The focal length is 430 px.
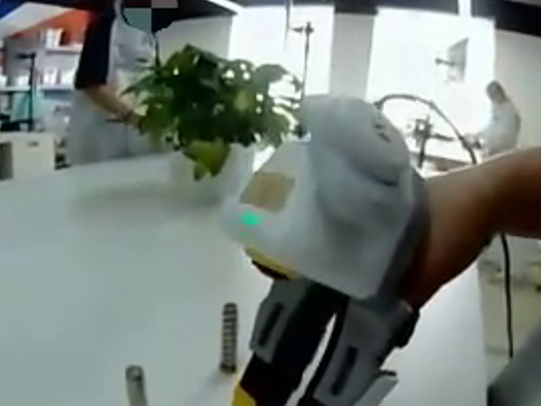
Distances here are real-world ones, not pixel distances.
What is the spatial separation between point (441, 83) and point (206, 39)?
342.1cm

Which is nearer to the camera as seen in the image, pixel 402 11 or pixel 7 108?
pixel 7 108

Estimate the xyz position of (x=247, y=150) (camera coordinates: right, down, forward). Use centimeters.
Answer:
(-4.9, -11.0, 89.2)

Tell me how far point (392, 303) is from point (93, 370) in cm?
24.9

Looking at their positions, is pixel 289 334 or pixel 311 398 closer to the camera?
pixel 311 398

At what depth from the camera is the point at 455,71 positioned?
4.549 meters

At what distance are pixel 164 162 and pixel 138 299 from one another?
44.33 inches

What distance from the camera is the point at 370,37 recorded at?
201.30 inches

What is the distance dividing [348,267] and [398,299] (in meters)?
0.043

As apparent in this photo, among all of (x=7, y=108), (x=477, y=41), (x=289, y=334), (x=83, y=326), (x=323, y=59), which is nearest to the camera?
(x=289, y=334)

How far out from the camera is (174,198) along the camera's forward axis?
0.930m

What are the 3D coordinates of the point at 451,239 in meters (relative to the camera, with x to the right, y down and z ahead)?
(0.089, 0.017, 0.198)

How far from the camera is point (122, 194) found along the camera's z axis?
0.960 meters

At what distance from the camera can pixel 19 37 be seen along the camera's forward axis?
11.872ft

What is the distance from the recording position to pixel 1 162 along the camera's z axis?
9.021ft

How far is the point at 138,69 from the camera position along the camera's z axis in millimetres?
1633

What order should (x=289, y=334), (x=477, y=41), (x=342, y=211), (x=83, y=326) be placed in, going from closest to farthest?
(x=342, y=211) < (x=289, y=334) < (x=83, y=326) < (x=477, y=41)

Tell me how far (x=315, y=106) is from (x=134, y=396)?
187 millimetres

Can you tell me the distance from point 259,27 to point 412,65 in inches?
88.44

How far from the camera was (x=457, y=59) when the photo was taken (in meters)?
4.559

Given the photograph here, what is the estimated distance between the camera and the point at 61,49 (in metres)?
4.761

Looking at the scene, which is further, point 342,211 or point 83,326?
point 83,326

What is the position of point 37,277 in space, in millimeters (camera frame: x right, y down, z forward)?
(-294, 84, 473)
